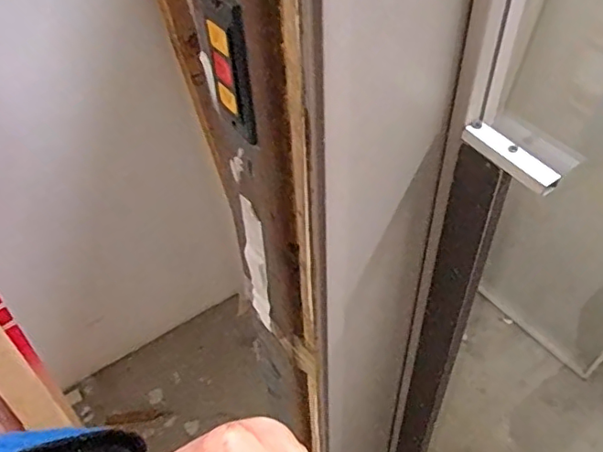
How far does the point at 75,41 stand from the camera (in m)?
1.31

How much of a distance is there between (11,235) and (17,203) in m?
0.09

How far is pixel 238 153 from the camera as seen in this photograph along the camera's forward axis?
0.40m

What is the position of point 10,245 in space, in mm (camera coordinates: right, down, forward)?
(-772, 49, 1578)

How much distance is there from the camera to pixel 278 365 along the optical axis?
65.4cm

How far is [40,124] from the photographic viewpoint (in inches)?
58.71

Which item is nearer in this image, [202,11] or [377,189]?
[202,11]

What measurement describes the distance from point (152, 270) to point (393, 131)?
5.157 ft

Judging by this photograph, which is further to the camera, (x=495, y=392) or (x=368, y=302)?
(x=495, y=392)

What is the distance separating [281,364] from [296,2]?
0.47 m

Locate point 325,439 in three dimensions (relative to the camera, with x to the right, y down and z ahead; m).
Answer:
(0.028, 0.227, 0.598)

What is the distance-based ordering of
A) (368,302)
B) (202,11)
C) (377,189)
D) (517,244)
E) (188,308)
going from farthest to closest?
(188,308), (517,244), (368,302), (377,189), (202,11)

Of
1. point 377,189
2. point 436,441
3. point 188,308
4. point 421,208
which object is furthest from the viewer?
point 188,308

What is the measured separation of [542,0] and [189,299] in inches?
53.58

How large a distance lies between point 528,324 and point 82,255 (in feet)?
4.46

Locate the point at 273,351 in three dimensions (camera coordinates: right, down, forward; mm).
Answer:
(-30, 143, 640)

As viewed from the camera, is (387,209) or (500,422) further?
(500,422)

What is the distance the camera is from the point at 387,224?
0.41 m

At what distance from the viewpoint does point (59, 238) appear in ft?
5.48

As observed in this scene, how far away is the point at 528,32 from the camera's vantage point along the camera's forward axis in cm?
125.6

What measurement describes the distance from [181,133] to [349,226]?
4.242 feet

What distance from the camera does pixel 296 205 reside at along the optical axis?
1.244 feet

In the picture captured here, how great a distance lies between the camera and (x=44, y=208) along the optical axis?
1.60 meters
